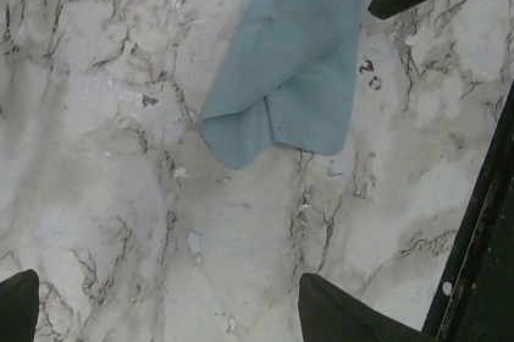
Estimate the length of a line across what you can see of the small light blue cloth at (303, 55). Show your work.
True size ≈ 7.9 cm
Endpoints: (230, 45), (357, 63)
Apparent size = sqrt((357 - 230)^2 + (63 - 45)^2) = 128 px
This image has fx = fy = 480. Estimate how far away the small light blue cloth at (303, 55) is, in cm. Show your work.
Depth = focal length * true size / apparent size = 480 * 7.9 / 128 = 29.6 cm
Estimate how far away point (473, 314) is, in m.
0.30
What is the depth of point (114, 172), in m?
0.28
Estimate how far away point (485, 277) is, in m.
0.30
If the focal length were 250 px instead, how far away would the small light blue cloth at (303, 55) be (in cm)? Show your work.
Depth = focal length * true size / apparent size = 250 * 7.9 / 128 = 15.4 cm
